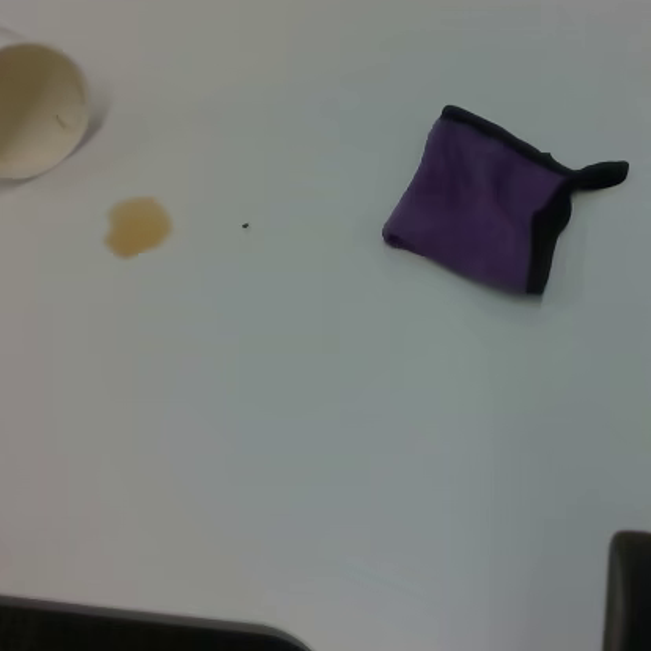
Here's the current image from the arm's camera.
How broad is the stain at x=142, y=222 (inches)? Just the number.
1.6
